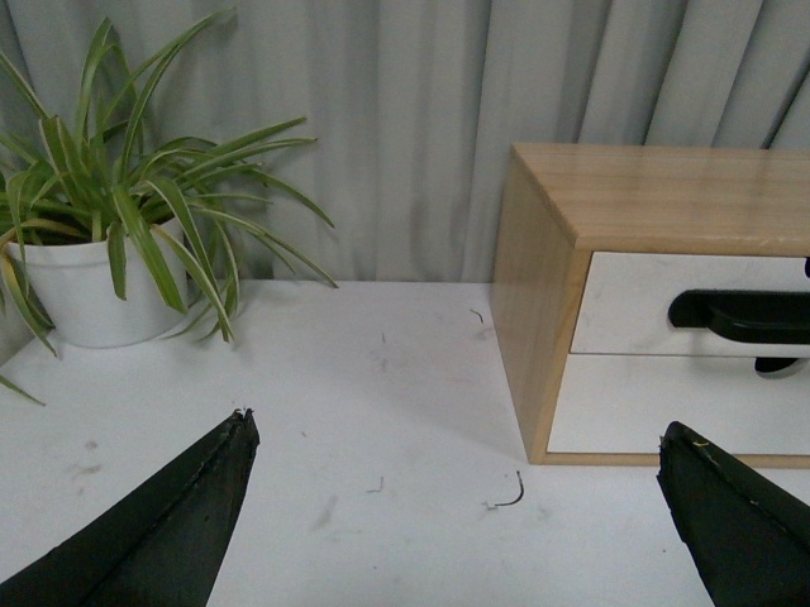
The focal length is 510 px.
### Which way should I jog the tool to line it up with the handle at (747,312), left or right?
right

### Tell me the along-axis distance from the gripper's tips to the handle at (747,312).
8.2 inches

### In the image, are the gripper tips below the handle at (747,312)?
yes

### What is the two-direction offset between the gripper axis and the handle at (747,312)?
right: 8.5 inches, down: 3.8 inches

